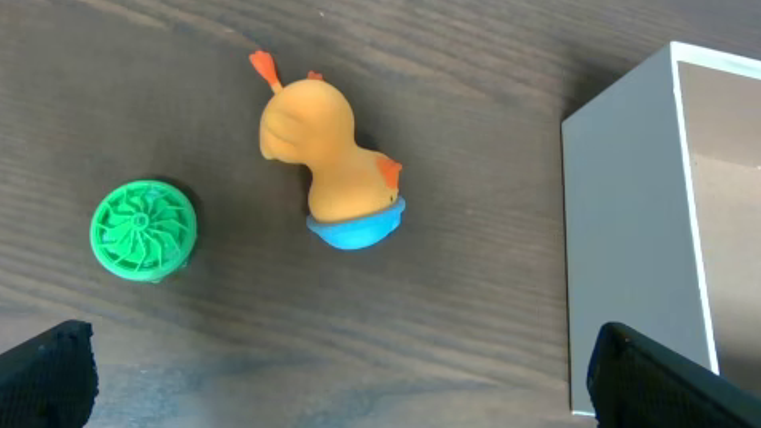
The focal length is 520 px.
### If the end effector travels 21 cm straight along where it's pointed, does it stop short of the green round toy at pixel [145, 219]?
no

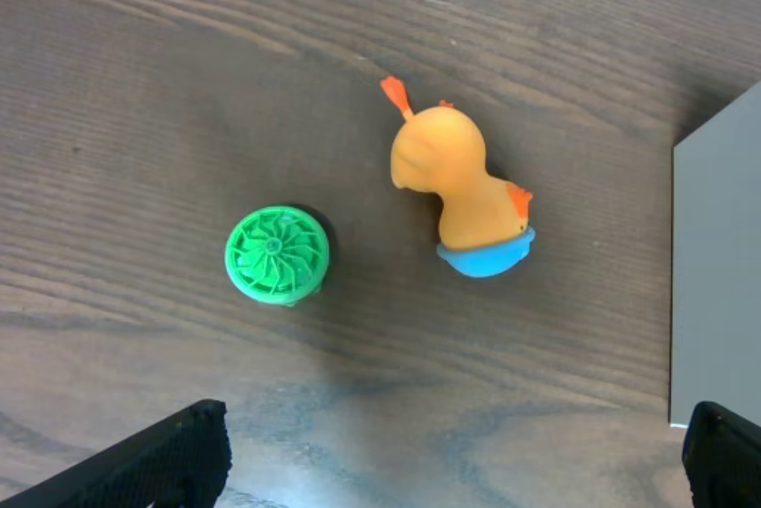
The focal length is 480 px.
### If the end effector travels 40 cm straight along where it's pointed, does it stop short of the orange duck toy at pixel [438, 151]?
no

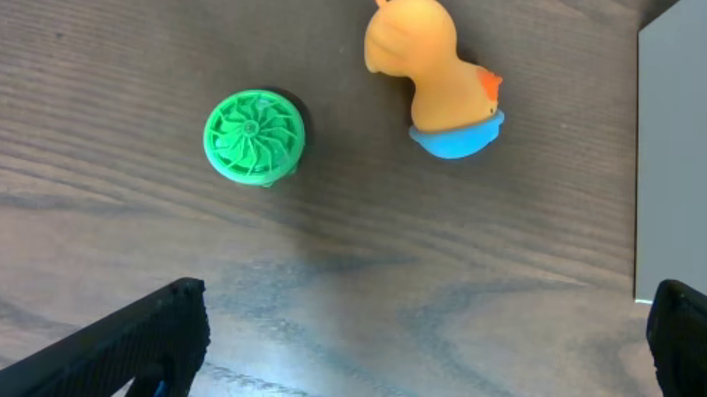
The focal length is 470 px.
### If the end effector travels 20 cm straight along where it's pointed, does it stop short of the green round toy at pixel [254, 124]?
no

